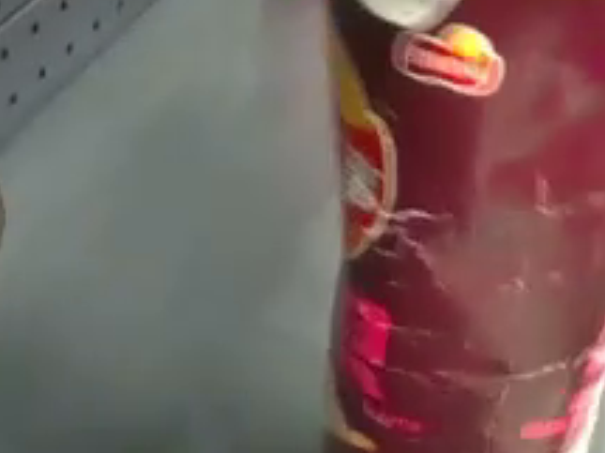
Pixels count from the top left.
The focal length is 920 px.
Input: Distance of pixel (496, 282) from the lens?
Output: approx. 15.6 centimetres
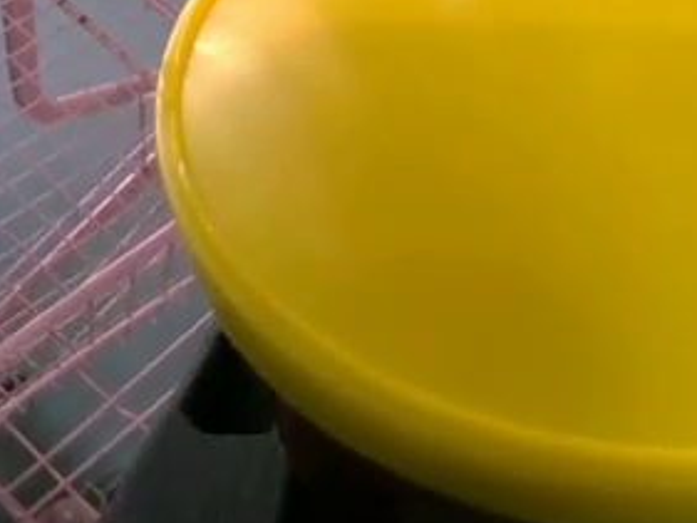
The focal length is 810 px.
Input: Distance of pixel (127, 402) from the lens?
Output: approx. 113.0 centimetres
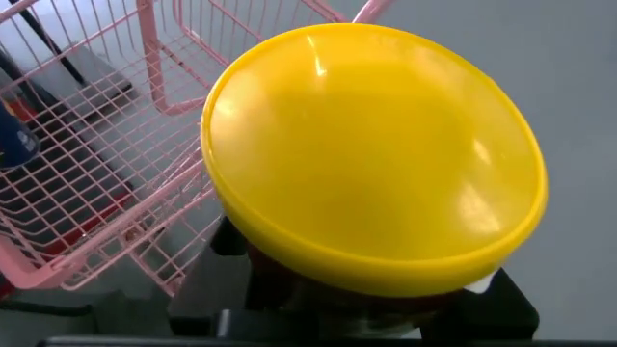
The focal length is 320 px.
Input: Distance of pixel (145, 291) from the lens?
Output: approx. 89.3 centimetres
